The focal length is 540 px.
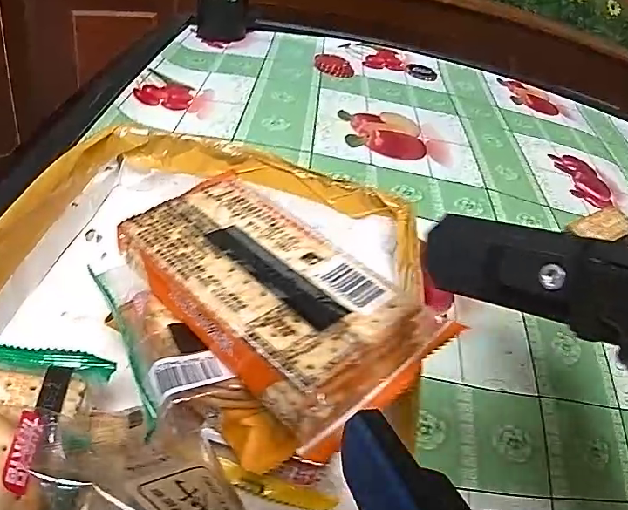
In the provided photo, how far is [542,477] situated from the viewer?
226 mm

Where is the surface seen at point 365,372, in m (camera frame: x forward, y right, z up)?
(0.153, 0.016, -0.033)

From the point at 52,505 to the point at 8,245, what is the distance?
140 millimetres

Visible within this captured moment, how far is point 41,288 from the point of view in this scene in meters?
0.246

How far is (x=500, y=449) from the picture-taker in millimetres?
235

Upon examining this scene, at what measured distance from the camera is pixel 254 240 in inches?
7.51

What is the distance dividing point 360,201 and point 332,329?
0.160m

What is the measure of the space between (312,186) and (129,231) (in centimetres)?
14.1

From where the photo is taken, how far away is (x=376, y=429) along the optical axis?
0.108 m

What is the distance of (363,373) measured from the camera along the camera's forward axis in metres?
0.152

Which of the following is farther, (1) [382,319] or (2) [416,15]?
(2) [416,15]

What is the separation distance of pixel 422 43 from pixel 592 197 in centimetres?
93.5

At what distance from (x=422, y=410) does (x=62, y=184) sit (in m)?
0.212

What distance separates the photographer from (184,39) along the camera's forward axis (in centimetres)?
56.8

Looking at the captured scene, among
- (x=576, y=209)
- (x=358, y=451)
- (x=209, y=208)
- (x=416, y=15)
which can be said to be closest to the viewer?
(x=358, y=451)

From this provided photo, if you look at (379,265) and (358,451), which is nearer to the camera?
(358,451)

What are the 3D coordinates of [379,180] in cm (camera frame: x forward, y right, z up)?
(39.3, 5.0, 5.4)

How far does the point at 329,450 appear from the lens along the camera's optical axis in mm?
143

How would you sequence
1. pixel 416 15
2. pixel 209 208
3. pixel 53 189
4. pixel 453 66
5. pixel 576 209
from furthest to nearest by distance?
pixel 416 15
pixel 453 66
pixel 576 209
pixel 53 189
pixel 209 208

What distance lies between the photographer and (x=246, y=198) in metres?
0.212

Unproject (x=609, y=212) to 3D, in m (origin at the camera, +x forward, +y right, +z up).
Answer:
(0.396, 0.249, 0.035)

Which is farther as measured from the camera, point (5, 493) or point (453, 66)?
point (453, 66)

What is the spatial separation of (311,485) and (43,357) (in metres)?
0.113
